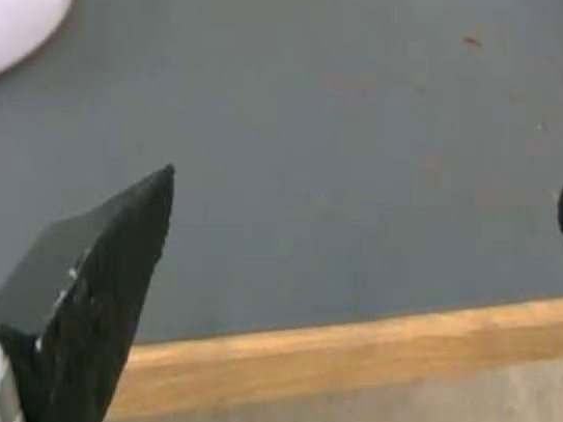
Input: Check which of the spot at [550, 157] and the spot at [455, 331] is farther from the camera.
Options: the spot at [455, 331] | the spot at [550, 157]
Output: the spot at [550, 157]
Input: What distance separates the spot at [507, 327] from the camera?
Options: 34.3 centimeters | 18.9 centimeters | 10.4 centimeters
Output: 18.9 centimeters
Input: From this vantage point, how far off is the spot at [93, 240]?
Options: 9.8 centimeters | 4.0 centimeters | 2.6 centimeters | 6.3 centimeters
Output: 9.8 centimeters
Input: depth of the spot at [427, 115]
Options: 12.0 centimeters | 26.8 centimeters | 40.0 centimeters | 17.9 centimeters
Output: 26.8 centimeters
Input: depth of the spot at [213, 62]
Options: 17.4 centimeters | 26.5 centimeters
Output: 26.5 centimeters
Input: For this image, is the spot at [386, 162] less than 30 centimeters away from the camera?
Options: No | Yes
Output: Yes
Input: how far is the spot at [550, 157] from the spot at [93, 240] in real life
Options: 24.6 centimeters | 42.6 centimeters
Output: 24.6 centimeters
